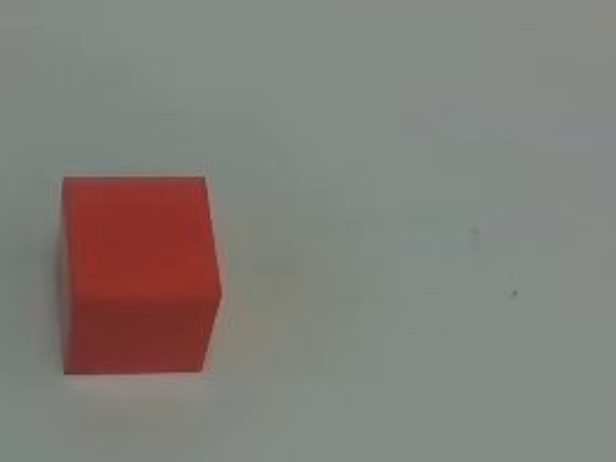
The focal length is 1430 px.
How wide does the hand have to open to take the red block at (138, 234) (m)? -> Best guess: 0.041m.
